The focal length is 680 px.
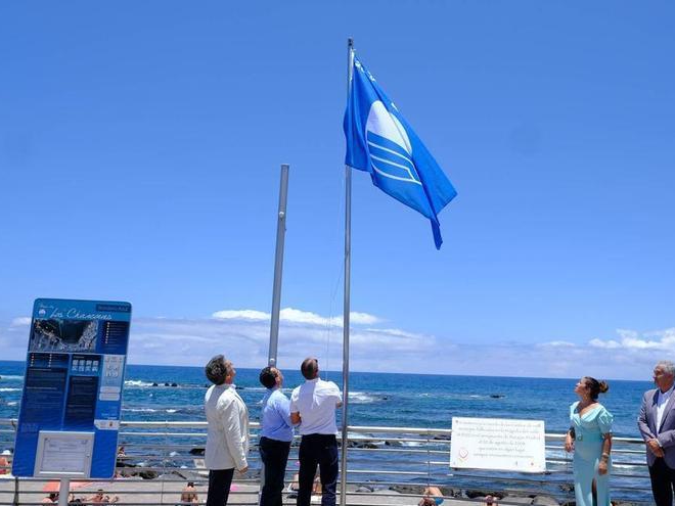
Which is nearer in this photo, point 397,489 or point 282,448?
point 282,448

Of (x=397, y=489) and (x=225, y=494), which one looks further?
(x=397, y=489)

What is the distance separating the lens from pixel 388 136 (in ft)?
22.6

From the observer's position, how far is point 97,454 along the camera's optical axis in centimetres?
574

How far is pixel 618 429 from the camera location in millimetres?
41854

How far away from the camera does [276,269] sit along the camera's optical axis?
21.9 ft

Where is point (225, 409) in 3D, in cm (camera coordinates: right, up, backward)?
(-87, -123, -540)

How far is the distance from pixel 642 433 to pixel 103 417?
4764 millimetres

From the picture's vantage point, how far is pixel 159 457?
733cm

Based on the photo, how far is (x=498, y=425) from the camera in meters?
7.17

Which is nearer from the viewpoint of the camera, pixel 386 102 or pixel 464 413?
pixel 386 102

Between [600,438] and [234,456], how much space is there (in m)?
3.15

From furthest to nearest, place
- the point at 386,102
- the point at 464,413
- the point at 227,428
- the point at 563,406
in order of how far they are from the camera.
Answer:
the point at 563,406
the point at 464,413
the point at 386,102
the point at 227,428

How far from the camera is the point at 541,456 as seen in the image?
22.6 ft

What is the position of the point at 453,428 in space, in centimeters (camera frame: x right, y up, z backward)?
(124, -188, -720)

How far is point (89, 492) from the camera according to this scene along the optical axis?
24.9 ft

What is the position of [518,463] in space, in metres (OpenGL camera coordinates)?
(1.86, -2.17, -6.92)

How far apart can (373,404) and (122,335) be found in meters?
56.1

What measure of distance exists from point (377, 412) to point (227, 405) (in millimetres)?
47695

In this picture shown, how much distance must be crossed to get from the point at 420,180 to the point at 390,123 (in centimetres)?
67

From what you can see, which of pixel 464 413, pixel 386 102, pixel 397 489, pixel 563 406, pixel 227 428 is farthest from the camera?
pixel 563 406

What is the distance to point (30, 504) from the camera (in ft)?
22.8

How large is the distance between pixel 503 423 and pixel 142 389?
73488 mm
